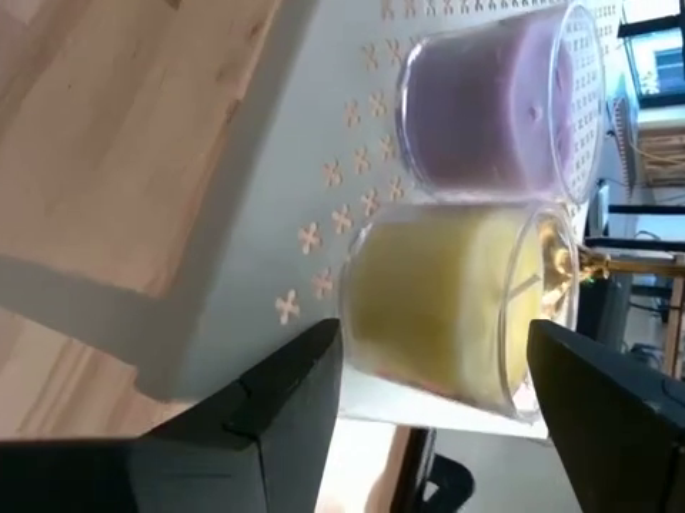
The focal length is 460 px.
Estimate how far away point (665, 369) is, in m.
2.449
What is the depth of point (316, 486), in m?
0.085
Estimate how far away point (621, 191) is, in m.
4.564
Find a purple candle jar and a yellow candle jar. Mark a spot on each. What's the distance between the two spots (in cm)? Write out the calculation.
Purple candle jar: at (500, 107), depth ≈ 11.5 cm
Yellow candle jar: at (463, 270), depth ≈ 9.5 cm
Difference in the image plane ≈ 4.2 cm
Depth difference = 11.5 - 9.5 = 2.0 cm
Distance = sqrt(difference in the image plane^2 + depth difference^2) = sqrt(4.2^2 + 2.0^2) = 4.7 cm
